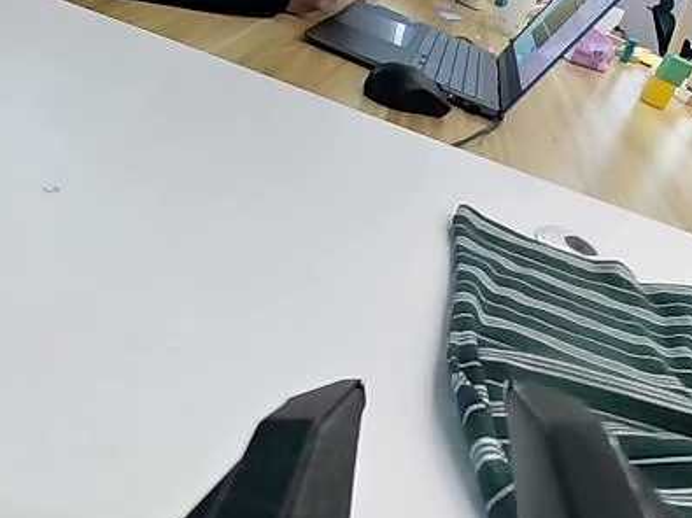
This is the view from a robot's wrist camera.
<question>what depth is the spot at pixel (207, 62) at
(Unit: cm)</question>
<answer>47.3 centimeters</answer>
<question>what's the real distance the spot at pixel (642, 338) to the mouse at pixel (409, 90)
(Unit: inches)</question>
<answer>13.2 inches</answer>
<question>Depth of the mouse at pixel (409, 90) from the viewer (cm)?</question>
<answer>53.8 centimeters</answer>
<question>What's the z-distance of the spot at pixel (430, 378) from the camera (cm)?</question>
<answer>24.4 centimeters</answer>
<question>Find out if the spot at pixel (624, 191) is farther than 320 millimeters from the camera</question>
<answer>yes</answer>
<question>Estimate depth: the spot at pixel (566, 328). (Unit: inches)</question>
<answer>11.8 inches</answer>
